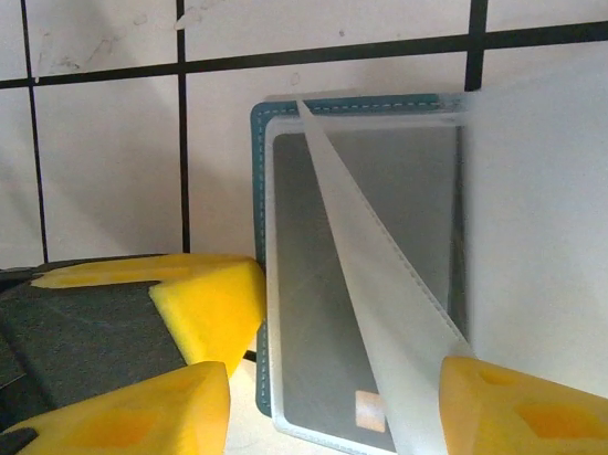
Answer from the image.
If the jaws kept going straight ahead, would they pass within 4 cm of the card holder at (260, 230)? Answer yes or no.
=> yes
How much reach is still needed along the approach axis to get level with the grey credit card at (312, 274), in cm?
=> That'd be 3.5 cm.
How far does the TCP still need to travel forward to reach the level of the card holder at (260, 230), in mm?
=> Roughly 58 mm.
